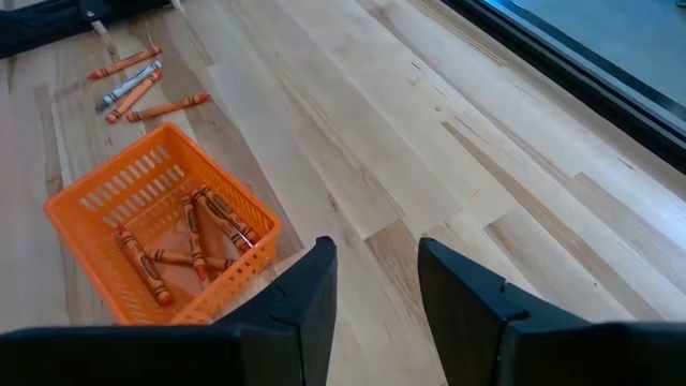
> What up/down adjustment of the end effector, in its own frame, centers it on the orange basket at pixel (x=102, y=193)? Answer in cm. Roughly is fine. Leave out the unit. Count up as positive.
-4
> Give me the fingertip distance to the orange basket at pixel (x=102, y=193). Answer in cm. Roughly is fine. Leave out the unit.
27
